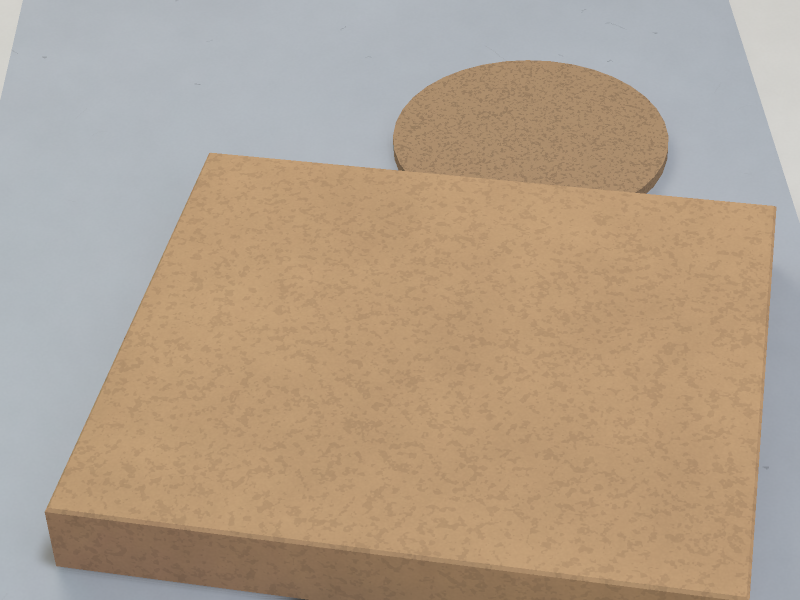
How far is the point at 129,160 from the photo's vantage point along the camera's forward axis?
610 millimetres

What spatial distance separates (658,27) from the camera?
0.663m

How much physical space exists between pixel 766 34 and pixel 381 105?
0.140 meters

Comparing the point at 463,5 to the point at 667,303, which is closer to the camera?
the point at 667,303

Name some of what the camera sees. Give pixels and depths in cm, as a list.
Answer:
- box [432,393]: 49.1 cm

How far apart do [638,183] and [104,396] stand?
0.188 meters

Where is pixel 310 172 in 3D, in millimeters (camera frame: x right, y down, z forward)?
(-27, -38, 566)

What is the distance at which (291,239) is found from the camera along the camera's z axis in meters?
0.541

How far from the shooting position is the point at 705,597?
0.437m

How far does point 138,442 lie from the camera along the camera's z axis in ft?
1.573

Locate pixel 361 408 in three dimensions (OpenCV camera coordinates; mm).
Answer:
(-10, 28, 487)

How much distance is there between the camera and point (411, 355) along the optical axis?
502 millimetres

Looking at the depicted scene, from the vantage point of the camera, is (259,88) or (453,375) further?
(259,88)

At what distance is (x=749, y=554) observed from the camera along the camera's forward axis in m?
0.445

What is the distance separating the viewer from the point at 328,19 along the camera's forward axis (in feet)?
2.205

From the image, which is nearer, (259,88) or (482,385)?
(482,385)

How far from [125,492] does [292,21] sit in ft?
0.834

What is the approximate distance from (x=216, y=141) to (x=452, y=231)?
0.110 m
